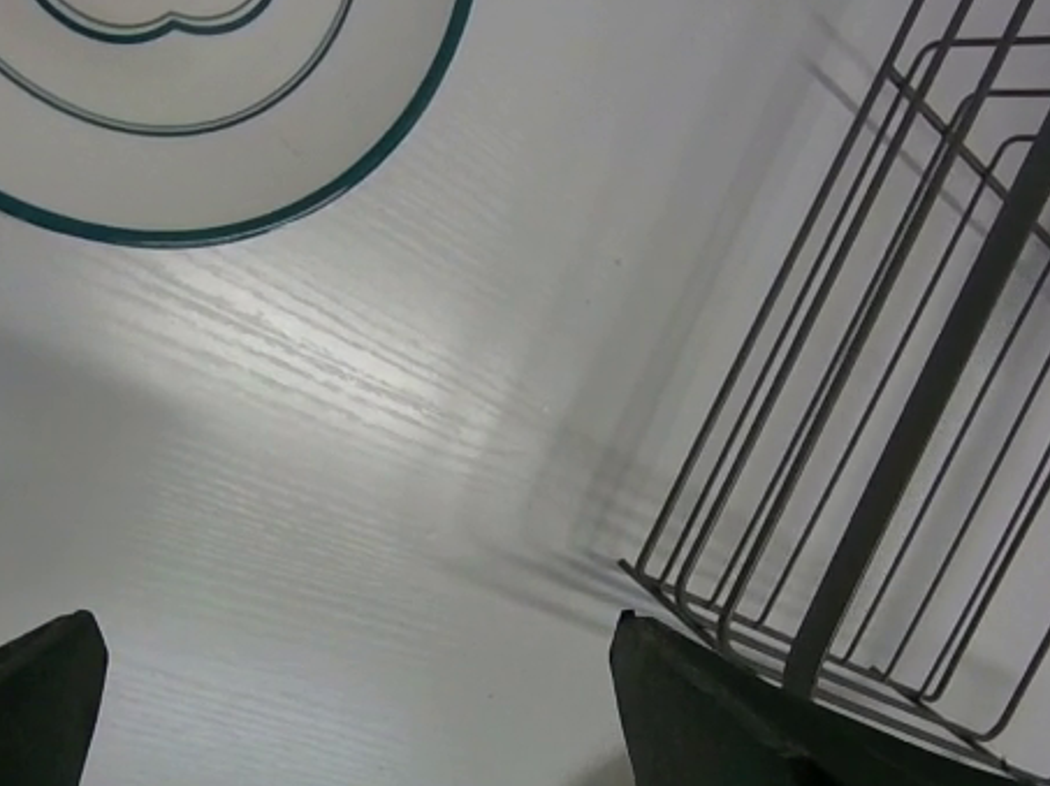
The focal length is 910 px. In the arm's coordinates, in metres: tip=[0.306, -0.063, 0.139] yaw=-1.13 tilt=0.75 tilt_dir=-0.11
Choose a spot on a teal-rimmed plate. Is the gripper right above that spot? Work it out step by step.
Teal-rimmed plate: pixel (124, 103)
Spot straight below the gripper: (169, 482)
Gap right in the image ≈ -0.006 m
Gap up in the image ≈ 0.101 m
Image right, in the arm's axes = (cos(yaw), sin(yaw)) = (cos(-1.13), sin(-1.13)) = (0.427, -0.904)
Image up, in the arm's axes = (-sin(yaw), cos(yaw)) = (0.904, 0.427)
Move = gap right × image right + gap up × image up = -0.006 × (0.427, -0.904) + 0.101 × (0.904, 0.427) = (0.089, 0.049) m
New position = tip + move = (0.306, -0.063) + (0.089, 0.049) = (0.395, -0.014) m
Distance to move = √(0.089² + 0.049²) = 0.102 m
Lined up (within 0.02 m)? 0.102 ≥ 0.02, so no
